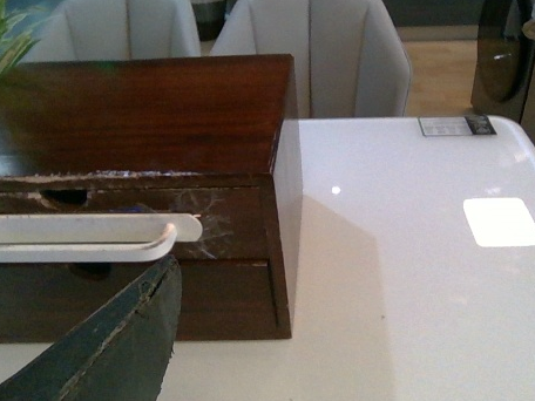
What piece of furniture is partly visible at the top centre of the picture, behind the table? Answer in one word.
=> Chair
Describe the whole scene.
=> A dark brown wooden box with drawer-like fronts and scuffed edges sits on a glossy white table. A white bar-shaped piece and a dark, worn piece reach in from the left in front of it. Pale upholstered chairs stand behind the table, with some green leaves at the upper left.
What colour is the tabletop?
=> Glossy white
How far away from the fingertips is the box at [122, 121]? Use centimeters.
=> around 41.7 cm
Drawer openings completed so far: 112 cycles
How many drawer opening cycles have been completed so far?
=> So far, 112 cycles have been completed.
